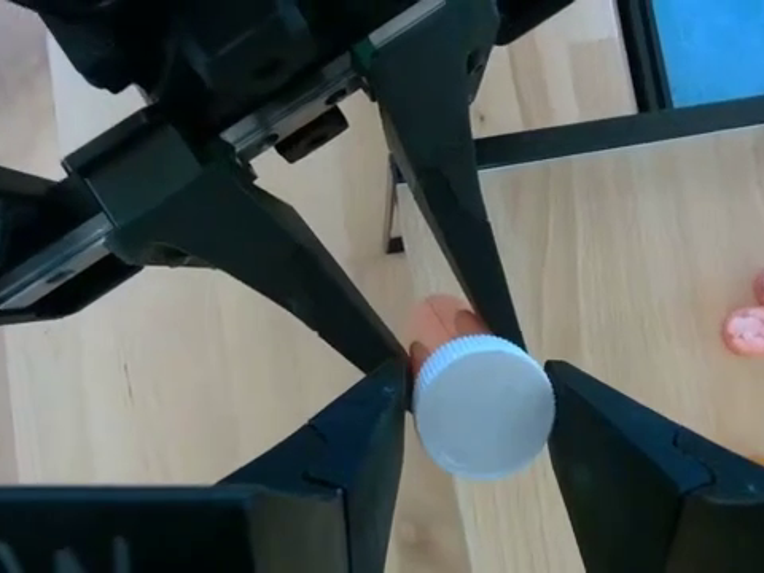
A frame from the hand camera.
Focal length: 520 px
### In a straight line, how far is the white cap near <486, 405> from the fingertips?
0.016 metres

